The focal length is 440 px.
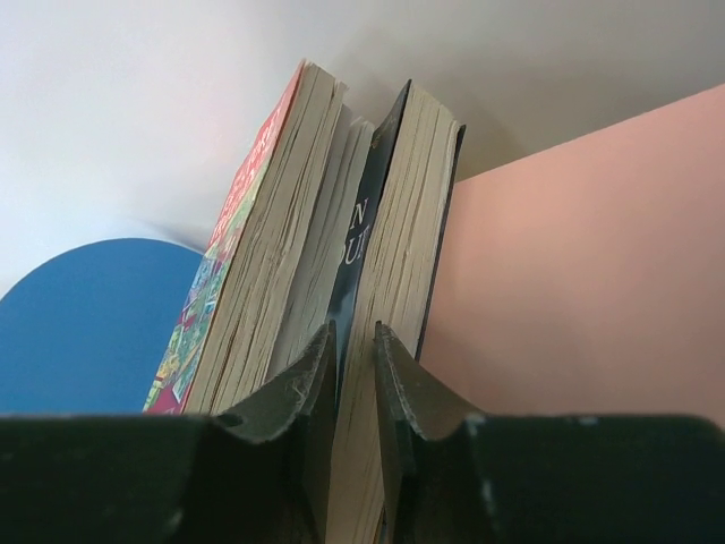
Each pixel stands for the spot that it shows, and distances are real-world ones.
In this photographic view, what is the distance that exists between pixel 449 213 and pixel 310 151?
6.6cm

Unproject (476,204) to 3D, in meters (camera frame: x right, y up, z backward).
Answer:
(0.048, 0.028, -0.181)

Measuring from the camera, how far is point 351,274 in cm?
17.5

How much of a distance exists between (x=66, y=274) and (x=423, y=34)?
0.284 metres

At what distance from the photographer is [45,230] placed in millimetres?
359

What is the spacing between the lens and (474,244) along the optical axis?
174 millimetres

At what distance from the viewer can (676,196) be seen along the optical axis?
0.378 ft

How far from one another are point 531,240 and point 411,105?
0.275ft

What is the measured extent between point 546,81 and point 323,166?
6.80 inches

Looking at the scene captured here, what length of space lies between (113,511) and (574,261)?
13.4 cm

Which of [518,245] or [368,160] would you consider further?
[368,160]

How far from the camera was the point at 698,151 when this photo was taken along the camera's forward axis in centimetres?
11.5

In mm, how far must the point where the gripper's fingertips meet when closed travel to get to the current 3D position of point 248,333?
41

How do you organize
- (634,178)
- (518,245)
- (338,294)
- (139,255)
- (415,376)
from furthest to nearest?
(139,255) → (338,294) → (518,245) → (634,178) → (415,376)

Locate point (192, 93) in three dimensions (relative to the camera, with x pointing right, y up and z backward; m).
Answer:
(-0.107, 0.114, -0.280)

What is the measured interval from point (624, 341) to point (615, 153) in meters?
0.060

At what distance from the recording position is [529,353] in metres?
0.136

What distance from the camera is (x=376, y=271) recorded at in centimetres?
17.1

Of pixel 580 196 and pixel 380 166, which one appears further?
pixel 380 166

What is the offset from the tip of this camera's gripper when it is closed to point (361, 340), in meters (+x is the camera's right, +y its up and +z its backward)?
(0.003, -0.004, -0.012)

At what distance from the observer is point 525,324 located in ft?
0.463

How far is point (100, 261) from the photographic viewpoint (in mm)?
319

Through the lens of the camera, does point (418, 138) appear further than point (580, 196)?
Yes

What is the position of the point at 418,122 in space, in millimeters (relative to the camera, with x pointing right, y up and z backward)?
(26, 66, -194)

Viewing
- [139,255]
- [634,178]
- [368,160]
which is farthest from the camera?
[139,255]

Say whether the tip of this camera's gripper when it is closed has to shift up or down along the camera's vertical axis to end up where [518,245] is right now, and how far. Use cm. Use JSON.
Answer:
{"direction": "up", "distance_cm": 3.1}

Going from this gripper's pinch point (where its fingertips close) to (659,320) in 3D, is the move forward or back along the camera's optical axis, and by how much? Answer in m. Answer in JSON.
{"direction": "back", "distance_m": 0.041}
